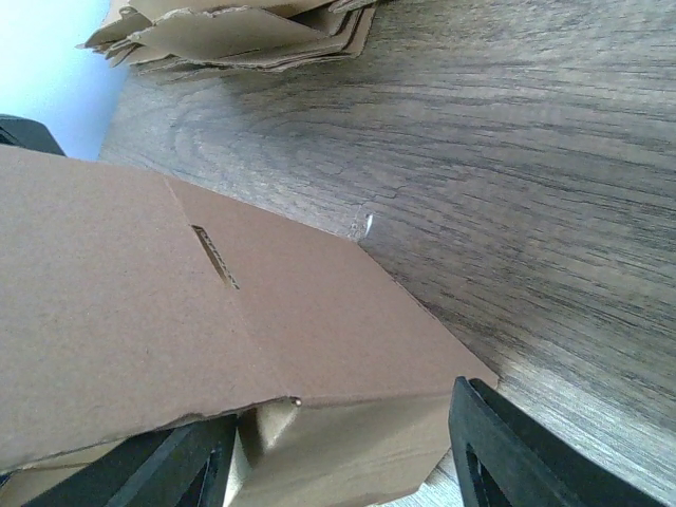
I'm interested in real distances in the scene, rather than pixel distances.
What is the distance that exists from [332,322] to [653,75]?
0.146 metres

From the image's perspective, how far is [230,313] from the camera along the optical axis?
0.098 meters

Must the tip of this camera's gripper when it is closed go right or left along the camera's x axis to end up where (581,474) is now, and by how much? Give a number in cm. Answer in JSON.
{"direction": "right", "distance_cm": 3.1}

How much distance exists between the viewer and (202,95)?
390 mm

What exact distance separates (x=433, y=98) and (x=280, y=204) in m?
0.119

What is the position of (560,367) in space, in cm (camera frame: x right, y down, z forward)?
(8.2, 4.1, 14.8)

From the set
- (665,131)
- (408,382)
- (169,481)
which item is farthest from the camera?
(665,131)

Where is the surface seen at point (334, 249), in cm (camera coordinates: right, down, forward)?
(-0.1, -0.2, 18.6)

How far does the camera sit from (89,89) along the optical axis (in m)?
0.589

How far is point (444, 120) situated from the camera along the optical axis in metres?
0.204

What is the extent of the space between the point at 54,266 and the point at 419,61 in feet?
0.666

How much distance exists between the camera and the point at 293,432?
87 millimetres

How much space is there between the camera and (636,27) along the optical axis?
155mm

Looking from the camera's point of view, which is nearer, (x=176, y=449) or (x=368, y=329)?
(x=176, y=449)

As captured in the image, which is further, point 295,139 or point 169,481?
point 295,139

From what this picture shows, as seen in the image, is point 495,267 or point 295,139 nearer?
point 495,267

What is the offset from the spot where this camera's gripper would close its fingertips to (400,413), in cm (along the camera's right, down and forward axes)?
(1.6, 1.0, 1.8)

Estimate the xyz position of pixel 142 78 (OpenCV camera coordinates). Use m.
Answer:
(-0.245, -0.221, 0.515)

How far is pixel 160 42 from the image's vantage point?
12.05 inches

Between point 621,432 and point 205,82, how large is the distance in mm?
405

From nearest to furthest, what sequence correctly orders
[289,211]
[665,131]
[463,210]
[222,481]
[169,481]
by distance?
[169,481] → [222,481] → [665,131] → [463,210] → [289,211]

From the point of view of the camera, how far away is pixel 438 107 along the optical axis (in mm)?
207

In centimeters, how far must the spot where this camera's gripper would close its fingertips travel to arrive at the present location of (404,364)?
3.5

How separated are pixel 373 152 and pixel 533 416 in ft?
0.494

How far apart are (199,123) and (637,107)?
341 mm

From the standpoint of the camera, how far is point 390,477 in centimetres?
14.3

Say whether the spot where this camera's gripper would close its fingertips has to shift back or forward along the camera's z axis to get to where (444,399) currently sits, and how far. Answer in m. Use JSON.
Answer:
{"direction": "forward", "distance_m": 0.030}
